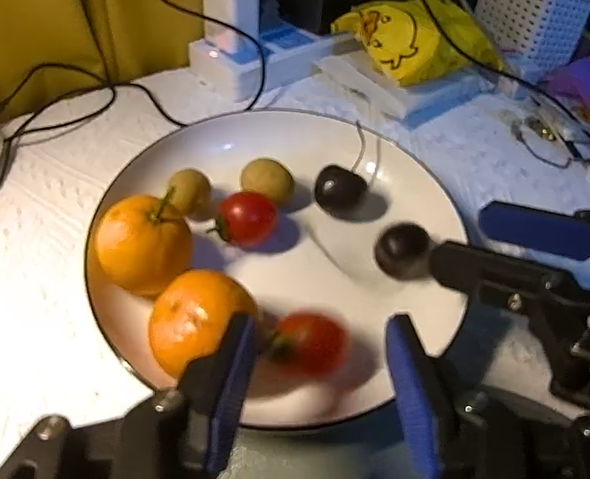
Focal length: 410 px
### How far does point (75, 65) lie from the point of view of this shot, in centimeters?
Around 27.7 centimeters.

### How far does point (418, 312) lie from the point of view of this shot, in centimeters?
Around 17.2 centimeters.

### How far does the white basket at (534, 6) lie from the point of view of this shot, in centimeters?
Around 28.3 centimeters.

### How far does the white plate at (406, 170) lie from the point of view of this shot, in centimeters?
Around 21.4 centimeters.

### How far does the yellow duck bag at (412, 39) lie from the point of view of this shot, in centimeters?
Around 25.9 centimeters.

